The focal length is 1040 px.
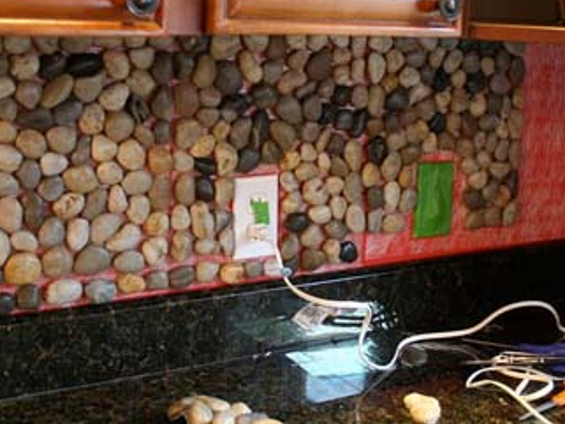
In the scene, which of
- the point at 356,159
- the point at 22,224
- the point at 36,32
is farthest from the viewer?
the point at 356,159

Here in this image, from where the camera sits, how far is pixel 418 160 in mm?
1584

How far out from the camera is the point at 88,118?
1.28 m

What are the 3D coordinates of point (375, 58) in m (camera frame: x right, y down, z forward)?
(0.13, -0.22, 1.50)

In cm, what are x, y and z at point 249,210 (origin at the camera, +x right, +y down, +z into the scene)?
(-5, 0, 143)

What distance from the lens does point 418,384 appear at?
1.41m

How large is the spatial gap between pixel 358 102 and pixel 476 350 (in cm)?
41

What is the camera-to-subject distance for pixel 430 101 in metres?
1.58

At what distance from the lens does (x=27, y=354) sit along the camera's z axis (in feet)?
4.25

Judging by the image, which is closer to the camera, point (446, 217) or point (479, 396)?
point (479, 396)

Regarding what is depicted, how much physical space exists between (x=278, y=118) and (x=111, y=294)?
1.08 feet

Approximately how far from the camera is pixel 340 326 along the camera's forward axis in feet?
5.02

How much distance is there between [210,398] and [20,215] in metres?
0.32

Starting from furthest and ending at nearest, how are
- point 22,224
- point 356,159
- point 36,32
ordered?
point 356,159
point 22,224
point 36,32

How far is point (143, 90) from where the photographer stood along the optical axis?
4.32ft

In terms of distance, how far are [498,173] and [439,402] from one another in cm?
47

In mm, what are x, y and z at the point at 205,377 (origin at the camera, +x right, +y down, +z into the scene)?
(-103, 220, 1393)

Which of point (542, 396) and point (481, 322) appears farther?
point (481, 322)

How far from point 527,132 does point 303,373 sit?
1.91 ft

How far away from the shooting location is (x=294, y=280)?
149cm

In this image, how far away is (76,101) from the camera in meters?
1.27

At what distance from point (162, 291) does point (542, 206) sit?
0.71m

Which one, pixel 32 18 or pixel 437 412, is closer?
pixel 32 18
